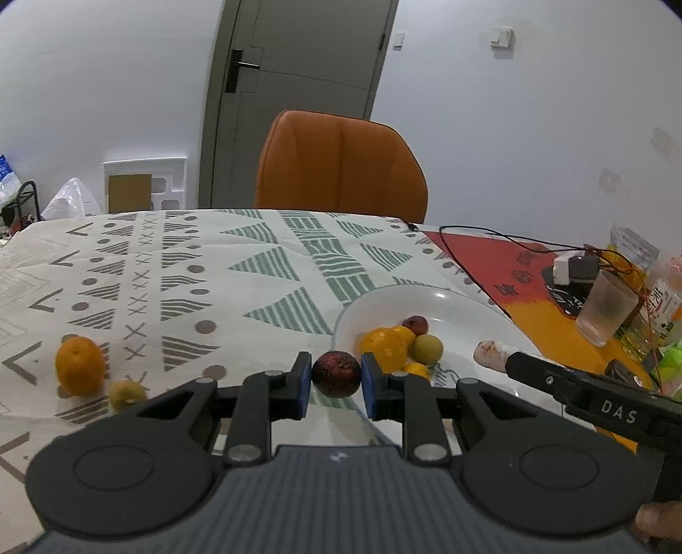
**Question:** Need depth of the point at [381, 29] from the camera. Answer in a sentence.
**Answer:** It's 1284 mm away.

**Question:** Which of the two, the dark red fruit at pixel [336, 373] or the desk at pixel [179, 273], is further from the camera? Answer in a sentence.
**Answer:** It's the desk.

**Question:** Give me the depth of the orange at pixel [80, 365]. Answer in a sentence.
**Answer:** I'd say 152 mm.

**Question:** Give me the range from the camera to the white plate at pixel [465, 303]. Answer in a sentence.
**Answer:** That's 305 mm.

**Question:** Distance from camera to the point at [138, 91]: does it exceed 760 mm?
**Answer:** yep

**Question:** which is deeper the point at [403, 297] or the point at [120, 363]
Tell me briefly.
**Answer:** the point at [403, 297]

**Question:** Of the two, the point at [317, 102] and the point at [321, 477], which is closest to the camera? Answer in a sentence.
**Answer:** I'd say the point at [321, 477].

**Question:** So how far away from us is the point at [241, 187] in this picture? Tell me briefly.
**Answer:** Close to 1557 mm.

